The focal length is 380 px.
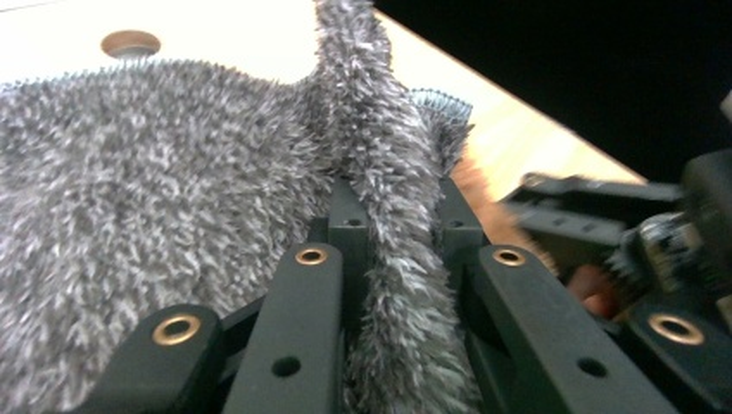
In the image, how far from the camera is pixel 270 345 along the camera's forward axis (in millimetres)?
54

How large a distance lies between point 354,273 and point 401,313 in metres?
0.015

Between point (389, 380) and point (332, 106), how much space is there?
7.5 cm

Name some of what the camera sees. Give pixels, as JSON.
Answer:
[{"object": "cloth", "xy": [175, 192]}]

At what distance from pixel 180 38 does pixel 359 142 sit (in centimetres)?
31.6

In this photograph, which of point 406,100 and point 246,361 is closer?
point 246,361

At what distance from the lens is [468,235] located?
8.4 centimetres

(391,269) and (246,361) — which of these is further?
(391,269)

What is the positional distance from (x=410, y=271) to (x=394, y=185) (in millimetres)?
23

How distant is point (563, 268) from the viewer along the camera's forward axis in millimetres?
157

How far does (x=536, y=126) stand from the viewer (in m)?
0.355

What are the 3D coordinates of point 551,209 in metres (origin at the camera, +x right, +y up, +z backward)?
(0.076, -0.001, -0.153)

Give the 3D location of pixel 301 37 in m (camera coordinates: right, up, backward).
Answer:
(-0.065, 0.170, -0.373)

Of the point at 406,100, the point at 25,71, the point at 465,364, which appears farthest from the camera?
the point at 25,71

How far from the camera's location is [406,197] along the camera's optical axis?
90mm

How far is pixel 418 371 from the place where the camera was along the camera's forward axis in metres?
0.071

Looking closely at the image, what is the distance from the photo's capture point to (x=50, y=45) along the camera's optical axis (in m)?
0.298

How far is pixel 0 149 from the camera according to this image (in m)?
0.175
